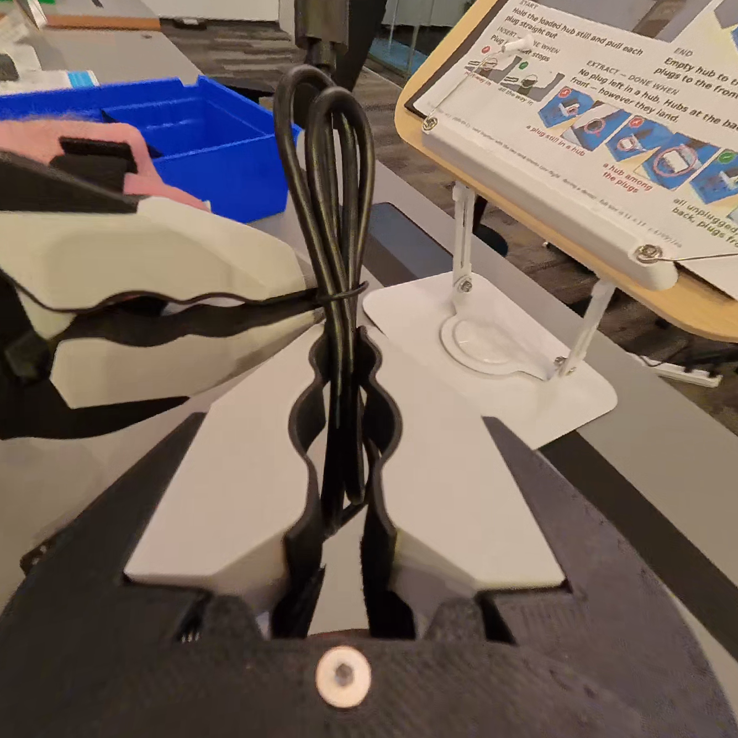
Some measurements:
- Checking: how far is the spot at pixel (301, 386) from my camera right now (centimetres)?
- It's 10.1 cm away.
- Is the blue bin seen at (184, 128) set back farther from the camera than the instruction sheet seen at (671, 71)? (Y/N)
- Y
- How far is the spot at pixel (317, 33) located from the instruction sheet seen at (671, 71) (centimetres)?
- roughly 27.5 cm
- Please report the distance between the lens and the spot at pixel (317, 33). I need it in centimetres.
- That's 12.1 cm.
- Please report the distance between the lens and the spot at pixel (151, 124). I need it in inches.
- The camera is 22.5 in from the spot at pixel (151, 124).
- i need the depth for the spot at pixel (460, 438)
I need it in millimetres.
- 90 mm or so.
